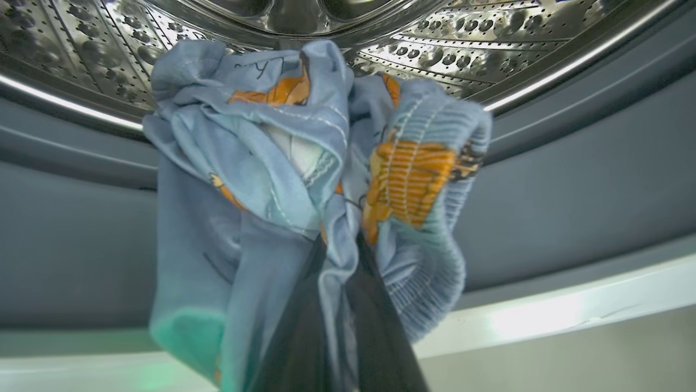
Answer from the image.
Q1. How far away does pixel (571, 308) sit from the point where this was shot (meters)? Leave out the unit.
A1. 0.141

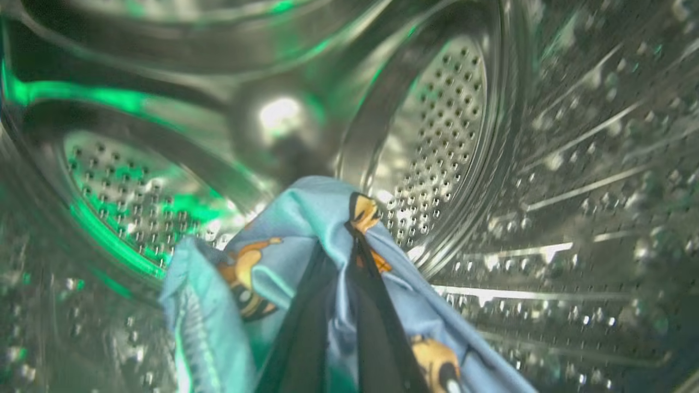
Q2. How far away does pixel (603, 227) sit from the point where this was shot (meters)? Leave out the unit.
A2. 0.218

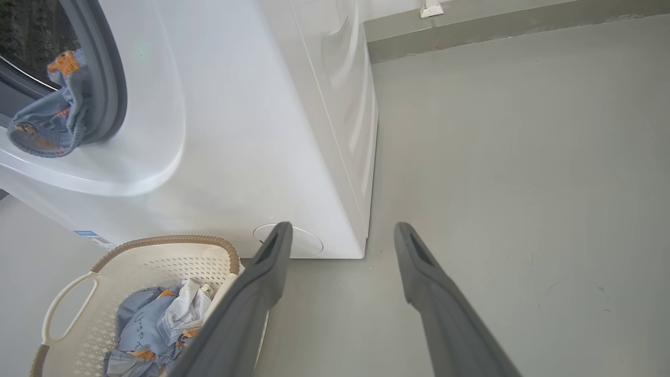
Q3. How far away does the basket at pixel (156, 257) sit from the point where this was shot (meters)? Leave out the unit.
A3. 0.428

